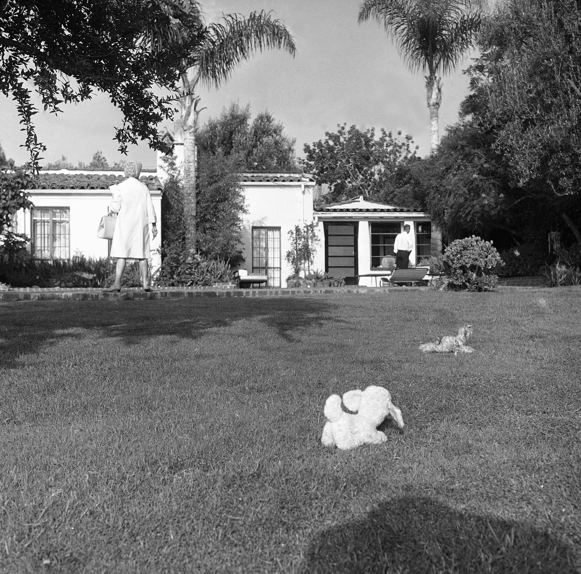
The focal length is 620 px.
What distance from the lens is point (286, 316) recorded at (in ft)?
25.9

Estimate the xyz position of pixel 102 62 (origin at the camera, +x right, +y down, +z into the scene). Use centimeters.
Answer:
(-163, -194, 536)

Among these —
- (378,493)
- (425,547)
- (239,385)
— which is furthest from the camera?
(239,385)

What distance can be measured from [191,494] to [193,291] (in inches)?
376

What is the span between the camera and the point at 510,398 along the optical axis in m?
3.99

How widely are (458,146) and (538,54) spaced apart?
6.47 metres

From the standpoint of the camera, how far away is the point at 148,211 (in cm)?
1130

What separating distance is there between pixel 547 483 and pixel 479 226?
1989cm

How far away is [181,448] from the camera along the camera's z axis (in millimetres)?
3020

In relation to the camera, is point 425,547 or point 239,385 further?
point 239,385

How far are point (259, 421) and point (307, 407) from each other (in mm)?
406

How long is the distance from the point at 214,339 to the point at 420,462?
364 centimetres

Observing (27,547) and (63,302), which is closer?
(27,547)

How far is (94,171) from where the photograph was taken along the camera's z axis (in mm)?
20922

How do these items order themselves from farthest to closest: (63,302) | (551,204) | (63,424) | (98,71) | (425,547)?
(551,204) > (63,302) > (98,71) > (63,424) > (425,547)

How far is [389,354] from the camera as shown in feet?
18.0

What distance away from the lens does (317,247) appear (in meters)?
22.3

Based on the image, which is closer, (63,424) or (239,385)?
(63,424)

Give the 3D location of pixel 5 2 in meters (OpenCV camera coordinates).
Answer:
(-2.28, -2.28, 4.96)

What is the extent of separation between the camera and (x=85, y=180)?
1894 cm

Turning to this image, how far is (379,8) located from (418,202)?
7.42 metres

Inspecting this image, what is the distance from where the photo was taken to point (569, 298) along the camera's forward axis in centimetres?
1037

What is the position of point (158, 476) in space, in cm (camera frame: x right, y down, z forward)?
(-57, 82, 269)
